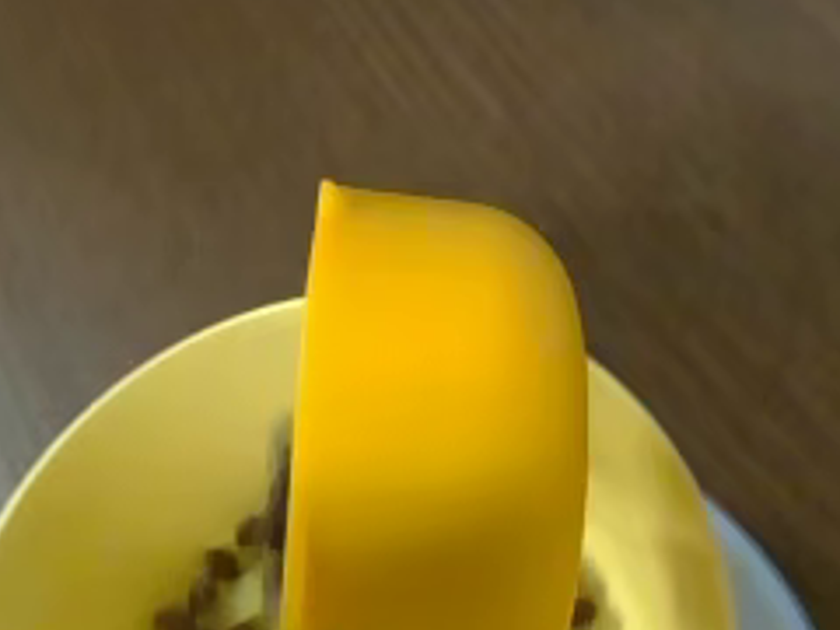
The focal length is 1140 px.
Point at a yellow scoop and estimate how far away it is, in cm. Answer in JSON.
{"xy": [442, 355], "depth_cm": 11.1}
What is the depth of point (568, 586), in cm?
11.4
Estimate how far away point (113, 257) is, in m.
0.346
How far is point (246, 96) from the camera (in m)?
0.370
